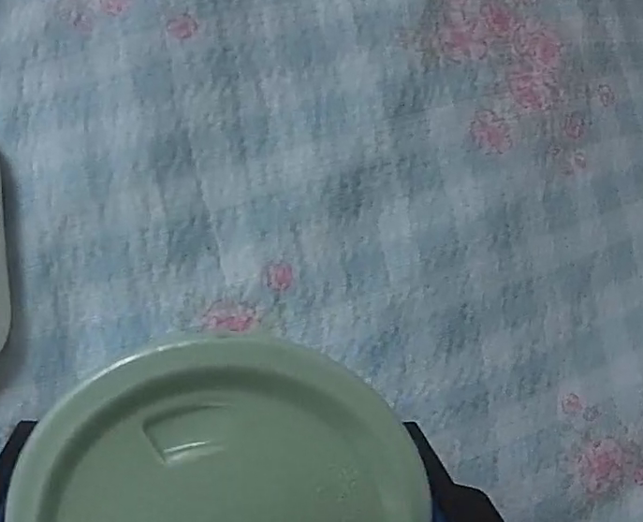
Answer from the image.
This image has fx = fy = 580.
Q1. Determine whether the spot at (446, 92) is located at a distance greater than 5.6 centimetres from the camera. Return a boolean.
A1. True

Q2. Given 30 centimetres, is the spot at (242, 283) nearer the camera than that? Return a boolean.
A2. True

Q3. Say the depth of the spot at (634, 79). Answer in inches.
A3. Roughly 5.6 inches

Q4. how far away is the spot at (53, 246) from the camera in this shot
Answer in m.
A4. Roughly 0.111 metres

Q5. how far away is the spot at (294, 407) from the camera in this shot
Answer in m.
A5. Roughly 0.086 metres

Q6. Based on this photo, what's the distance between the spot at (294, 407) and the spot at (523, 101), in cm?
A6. Roughly 9.6 centimetres

